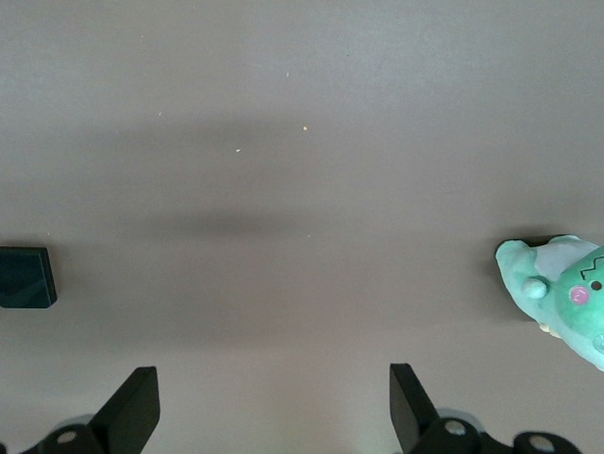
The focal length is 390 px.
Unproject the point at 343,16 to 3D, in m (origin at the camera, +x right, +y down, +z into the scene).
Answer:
(0.044, -0.225, 0.421)

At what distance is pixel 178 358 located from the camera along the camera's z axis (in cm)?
57.0

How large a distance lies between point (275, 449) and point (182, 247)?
36.8 centimetres

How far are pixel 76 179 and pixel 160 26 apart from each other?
210 mm

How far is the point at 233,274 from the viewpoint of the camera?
1.719 ft

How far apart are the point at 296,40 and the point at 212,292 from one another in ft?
1.090

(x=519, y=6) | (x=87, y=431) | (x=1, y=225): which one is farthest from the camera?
(x=1, y=225)

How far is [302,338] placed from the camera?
0.556 metres

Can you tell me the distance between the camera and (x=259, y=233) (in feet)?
1.656

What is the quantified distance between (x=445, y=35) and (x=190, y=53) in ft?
0.919

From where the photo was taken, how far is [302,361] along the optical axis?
22.41 inches

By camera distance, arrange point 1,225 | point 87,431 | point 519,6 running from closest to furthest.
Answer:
point 87,431, point 519,6, point 1,225

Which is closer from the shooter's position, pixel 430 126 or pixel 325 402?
pixel 430 126

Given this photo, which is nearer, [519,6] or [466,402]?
[519,6]

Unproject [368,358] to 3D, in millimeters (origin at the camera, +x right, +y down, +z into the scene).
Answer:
(96, 190, 567)

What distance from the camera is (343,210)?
19.40 inches

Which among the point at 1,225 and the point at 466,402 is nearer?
the point at 1,225

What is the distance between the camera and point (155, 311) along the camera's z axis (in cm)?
54.5

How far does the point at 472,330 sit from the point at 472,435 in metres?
0.496

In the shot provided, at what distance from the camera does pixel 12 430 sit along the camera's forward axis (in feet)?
2.034

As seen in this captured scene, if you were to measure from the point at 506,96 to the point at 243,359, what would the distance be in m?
0.483

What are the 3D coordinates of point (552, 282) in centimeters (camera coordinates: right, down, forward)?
(26.7, 5.9, 41.6)

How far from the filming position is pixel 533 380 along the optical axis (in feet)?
1.891
